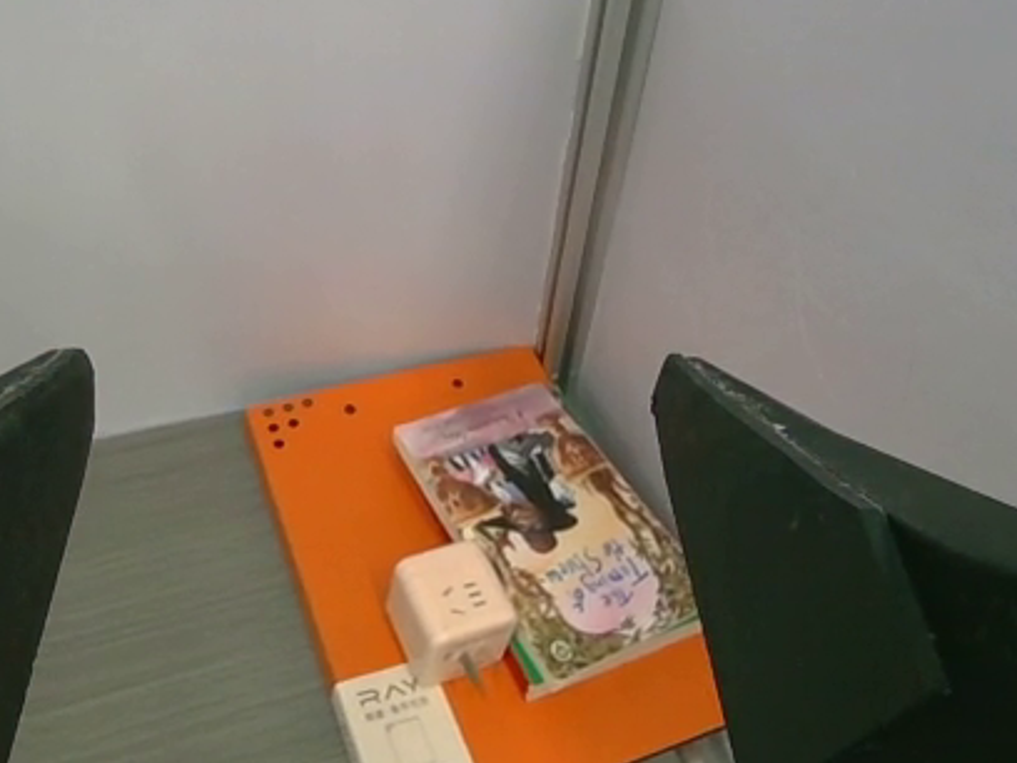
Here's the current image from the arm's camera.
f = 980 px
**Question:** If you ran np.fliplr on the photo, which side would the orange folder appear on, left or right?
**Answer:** Right

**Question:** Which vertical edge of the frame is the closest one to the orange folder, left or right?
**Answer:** Left

